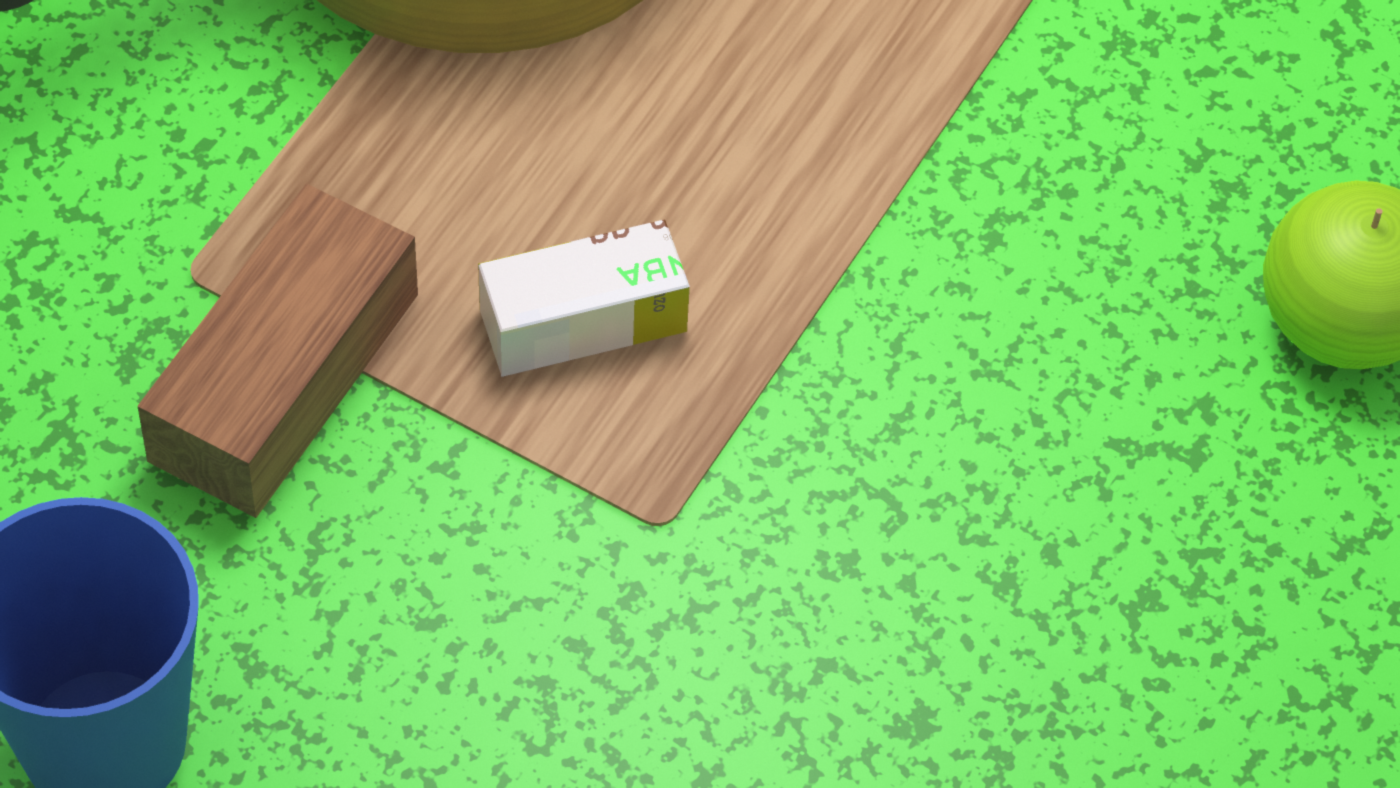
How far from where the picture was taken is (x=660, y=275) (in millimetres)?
1465

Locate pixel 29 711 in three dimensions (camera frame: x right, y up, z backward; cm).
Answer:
(-22.5, -10.7, -128.3)

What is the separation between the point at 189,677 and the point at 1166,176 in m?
0.461

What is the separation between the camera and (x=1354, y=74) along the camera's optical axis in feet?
5.155

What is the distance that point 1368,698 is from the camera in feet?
4.657

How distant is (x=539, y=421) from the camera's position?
57.81 inches

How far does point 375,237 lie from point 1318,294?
1.180ft

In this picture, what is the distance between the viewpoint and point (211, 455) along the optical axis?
4.654 ft

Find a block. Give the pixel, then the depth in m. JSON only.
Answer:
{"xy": [279, 350], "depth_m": 1.433}

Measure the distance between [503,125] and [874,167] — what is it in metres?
0.151

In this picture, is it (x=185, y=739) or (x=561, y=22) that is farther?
(x=561, y=22)

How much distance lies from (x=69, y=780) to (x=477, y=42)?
1.224ft

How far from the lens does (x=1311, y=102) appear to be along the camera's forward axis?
1.563 meters

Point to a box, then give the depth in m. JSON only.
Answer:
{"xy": [583, 297], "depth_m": 1.459}

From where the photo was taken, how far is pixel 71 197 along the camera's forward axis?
151.9 cm

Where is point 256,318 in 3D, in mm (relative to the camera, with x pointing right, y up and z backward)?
(-167, 28, -1441)

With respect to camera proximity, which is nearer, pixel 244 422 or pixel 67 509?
pixel 67 509

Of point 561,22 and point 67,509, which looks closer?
point 67,509

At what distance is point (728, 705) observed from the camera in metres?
1.409
